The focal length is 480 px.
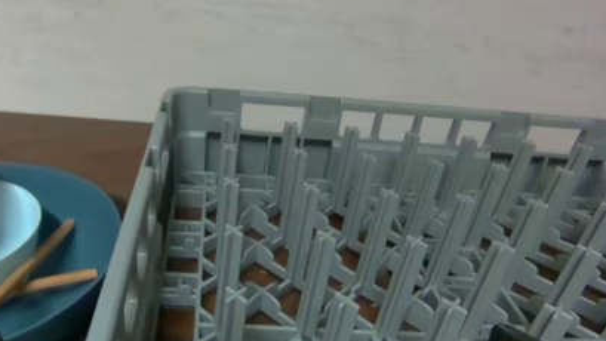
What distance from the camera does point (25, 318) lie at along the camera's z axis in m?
0.291

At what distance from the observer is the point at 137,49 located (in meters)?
0.558

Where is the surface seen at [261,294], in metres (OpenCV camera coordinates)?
(-0.028, 0.083, 0.319)

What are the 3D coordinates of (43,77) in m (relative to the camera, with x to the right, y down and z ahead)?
(-0.318, -0.115, 0.557)

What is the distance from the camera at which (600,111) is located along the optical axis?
676 millimetres

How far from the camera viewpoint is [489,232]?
45.0 cm

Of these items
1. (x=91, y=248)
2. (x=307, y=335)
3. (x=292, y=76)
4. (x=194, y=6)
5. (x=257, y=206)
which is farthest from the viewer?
(x=292, y=76)

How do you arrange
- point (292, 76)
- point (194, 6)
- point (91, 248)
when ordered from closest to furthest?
point (91, 248)
point (194, 6)
point (292, 76)

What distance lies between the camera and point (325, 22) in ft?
1.888

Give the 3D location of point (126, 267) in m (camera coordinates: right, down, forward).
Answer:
(-0.081, 0.045, 0.212)

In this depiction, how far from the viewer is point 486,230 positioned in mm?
447

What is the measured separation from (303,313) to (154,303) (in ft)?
0.310

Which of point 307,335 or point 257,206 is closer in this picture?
point 307,335

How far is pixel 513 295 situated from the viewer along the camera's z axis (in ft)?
1.259

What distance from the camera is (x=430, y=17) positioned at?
589 millimetres

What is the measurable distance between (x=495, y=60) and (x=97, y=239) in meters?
0.510

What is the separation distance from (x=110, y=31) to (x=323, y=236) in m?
0.404

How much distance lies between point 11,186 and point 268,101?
8.98 inches

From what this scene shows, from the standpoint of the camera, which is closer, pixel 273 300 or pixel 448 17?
pixel 273 300

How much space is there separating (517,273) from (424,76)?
11.78 inches

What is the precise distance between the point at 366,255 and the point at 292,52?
0.314 m

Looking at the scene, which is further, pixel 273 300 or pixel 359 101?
pixel 359 101

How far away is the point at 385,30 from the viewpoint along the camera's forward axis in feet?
1.932
